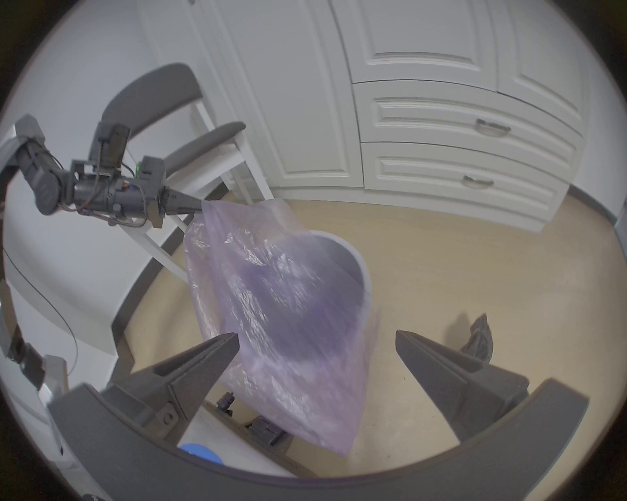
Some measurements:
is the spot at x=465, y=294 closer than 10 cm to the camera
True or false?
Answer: False.
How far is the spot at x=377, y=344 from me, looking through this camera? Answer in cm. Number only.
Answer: 36.2
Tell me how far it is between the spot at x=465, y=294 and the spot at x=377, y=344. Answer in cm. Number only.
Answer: 28.5
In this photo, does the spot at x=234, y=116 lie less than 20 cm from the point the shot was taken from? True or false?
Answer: False.
